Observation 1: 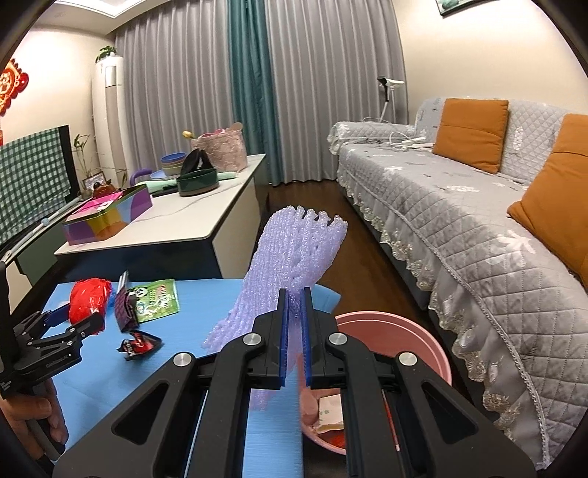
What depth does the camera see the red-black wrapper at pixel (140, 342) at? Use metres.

0.263

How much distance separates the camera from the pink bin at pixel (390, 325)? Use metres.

0.351

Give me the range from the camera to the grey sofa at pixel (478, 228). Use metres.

0.344

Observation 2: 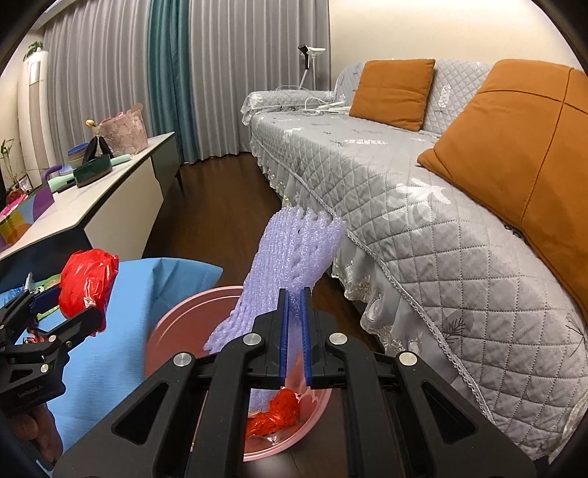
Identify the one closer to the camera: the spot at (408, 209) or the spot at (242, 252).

spot at (408, 209)

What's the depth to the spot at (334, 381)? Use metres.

0.065

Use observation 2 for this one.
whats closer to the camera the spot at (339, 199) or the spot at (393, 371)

spot at (393, 371)

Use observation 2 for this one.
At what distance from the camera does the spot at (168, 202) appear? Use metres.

1.244

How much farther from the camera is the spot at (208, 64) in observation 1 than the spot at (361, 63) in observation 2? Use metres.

0.407

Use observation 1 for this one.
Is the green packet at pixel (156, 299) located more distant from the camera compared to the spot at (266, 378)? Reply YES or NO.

YES

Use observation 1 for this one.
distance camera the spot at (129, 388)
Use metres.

0.206

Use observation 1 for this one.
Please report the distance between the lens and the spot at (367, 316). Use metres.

0.364

